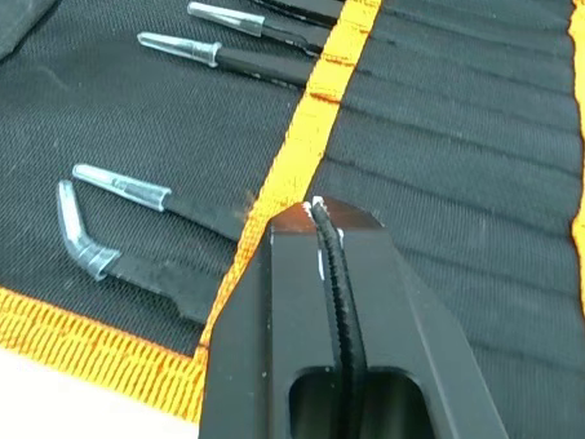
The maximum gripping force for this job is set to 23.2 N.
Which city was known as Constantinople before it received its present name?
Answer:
The city now called Istanbul was formerly known as Constantinople.
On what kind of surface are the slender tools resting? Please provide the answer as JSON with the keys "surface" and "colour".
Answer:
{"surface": "fabric", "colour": "black"}
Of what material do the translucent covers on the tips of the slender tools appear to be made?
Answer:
The covers appear to be made of clear plastic.
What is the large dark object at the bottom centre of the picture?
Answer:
Part of the gripper
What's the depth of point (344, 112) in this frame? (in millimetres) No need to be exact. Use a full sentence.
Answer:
Seen from the camera, point (344, 112) lies at a depth of 124mm.
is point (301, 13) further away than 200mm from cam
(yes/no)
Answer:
no
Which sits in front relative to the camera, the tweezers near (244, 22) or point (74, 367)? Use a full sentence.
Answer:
Between the tweezers near (244, 22) and point (74, 367), the one that comes first in depth is point (74, 367).
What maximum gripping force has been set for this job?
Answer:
The maximum gripping force has been set to 23.2 N.
